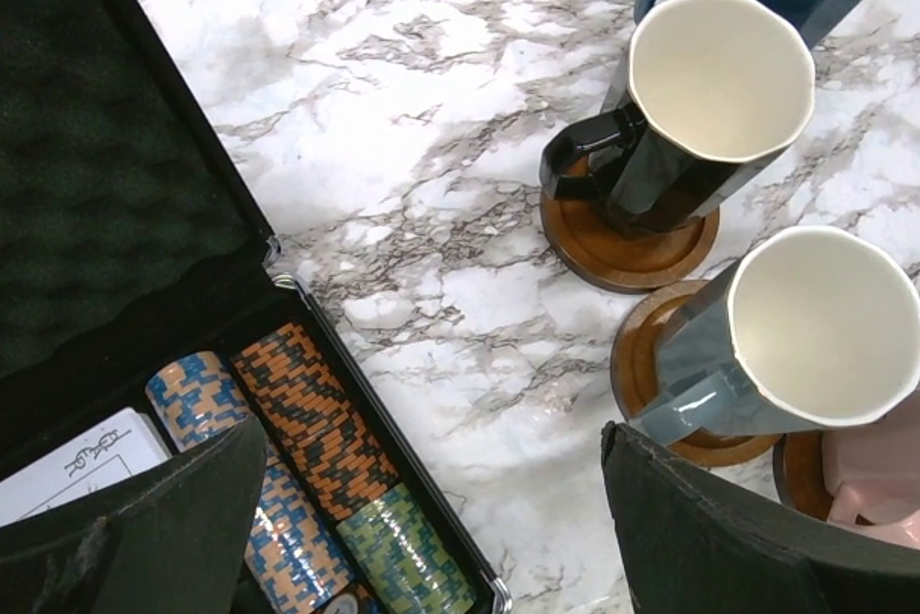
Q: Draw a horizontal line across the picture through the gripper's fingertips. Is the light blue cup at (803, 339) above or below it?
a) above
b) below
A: a
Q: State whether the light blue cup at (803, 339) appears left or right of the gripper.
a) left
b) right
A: b
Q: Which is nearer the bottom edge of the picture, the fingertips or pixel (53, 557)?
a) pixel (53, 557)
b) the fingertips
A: a
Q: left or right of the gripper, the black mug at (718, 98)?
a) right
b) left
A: a
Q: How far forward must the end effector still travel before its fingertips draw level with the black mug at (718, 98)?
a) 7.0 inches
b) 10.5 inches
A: a
